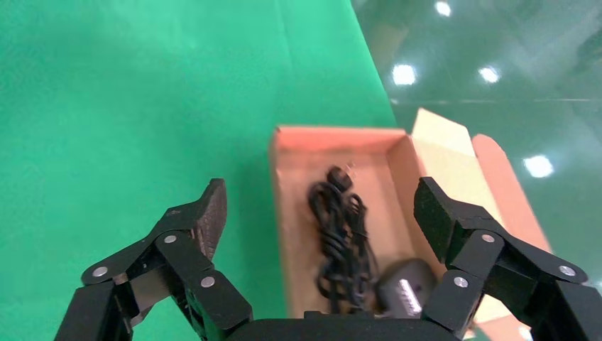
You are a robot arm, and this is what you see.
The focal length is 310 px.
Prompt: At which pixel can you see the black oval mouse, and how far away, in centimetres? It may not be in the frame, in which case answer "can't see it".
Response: 406,290, 31 cm

